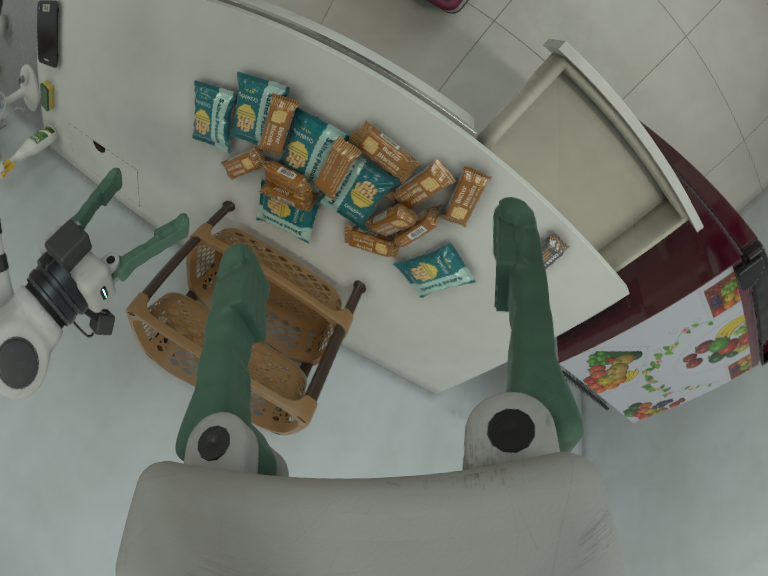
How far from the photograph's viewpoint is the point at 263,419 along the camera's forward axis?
0.701 metres

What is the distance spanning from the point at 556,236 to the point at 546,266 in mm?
61

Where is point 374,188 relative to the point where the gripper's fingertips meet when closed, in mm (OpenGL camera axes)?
(-11, 150, -390)

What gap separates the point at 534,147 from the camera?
52.4cm

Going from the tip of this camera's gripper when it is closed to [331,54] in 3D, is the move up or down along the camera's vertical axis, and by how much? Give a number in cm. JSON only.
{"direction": "up", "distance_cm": 33.4}

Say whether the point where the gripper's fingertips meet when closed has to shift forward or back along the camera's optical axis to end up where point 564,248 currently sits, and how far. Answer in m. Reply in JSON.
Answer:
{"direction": "forward", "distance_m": 0.372}

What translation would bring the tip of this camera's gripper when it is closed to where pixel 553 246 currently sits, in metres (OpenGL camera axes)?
(0.298, 0.054, -0.366)

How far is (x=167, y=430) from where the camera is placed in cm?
59.2

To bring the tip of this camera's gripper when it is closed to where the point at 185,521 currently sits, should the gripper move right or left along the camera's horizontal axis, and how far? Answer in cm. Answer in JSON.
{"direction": "left", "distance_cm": 2.8}

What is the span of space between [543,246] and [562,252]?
3.8cm

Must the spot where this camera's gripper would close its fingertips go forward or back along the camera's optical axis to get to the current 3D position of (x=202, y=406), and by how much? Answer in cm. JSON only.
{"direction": "back", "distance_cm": 6.2}

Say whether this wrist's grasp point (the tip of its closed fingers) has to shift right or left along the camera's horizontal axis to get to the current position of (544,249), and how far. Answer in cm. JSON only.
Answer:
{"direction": "right", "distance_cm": 28.4}

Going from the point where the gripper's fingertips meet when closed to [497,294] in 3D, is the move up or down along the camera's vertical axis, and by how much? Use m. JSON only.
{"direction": "down", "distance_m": 0.020}

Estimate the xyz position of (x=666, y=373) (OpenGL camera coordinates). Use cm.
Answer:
(74.1, -22.4, -59.3)

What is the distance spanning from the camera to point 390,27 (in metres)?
0.986

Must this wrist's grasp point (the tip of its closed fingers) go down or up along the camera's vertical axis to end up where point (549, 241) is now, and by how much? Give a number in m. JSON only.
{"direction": "up", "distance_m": 0.062}

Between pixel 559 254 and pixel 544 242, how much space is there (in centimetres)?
3.5

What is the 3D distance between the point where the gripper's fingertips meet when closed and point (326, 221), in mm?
526

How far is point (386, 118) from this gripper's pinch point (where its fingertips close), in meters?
0.401

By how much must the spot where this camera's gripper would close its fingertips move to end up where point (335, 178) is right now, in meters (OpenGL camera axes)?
(-0.074, 0.160, -0.363)
